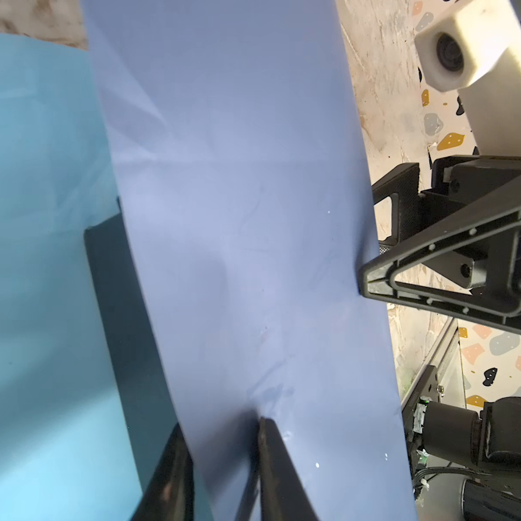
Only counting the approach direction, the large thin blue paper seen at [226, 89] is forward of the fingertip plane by 3 centimeters.
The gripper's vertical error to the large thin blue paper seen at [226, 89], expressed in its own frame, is 9 centimeters up.
